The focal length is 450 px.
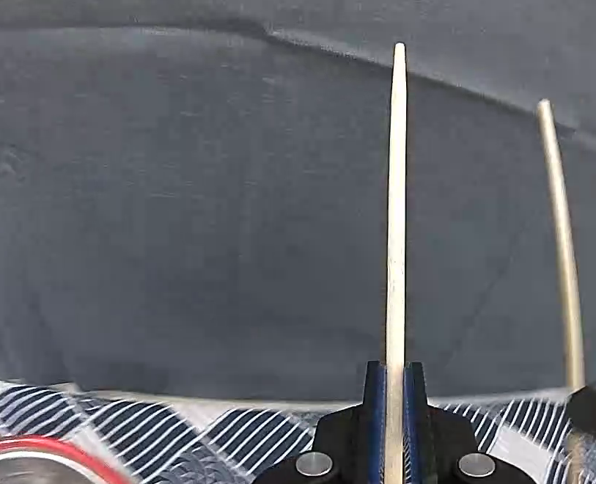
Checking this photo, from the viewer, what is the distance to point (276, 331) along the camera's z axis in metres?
0.346

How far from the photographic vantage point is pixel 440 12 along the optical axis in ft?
0.694

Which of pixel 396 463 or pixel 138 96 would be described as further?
pixel 138 96

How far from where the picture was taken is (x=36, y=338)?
0.327 metres

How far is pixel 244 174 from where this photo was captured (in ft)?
0.862

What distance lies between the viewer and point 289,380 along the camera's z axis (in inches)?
15.23

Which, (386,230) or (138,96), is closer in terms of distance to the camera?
(138,96)

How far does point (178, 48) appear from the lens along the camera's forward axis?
0.702 feet

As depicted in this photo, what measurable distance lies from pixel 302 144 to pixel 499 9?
13.7 cm

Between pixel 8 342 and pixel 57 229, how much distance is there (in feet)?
0.466

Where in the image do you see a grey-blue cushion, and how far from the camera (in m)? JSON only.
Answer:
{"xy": [245, 118], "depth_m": 0.241}

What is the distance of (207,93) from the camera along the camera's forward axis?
23.0 cm

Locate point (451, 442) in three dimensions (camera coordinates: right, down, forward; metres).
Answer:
(0.030, 0.041, 0.081)

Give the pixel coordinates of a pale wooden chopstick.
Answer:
[397, 228]

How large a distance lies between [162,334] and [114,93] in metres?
0.187

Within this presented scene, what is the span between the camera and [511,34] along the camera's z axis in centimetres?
21.9

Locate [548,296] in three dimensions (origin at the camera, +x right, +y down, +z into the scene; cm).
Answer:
(22.2, 4.8, 35.7)

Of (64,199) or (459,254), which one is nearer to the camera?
(64,199)

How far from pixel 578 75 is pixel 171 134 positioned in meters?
0.251
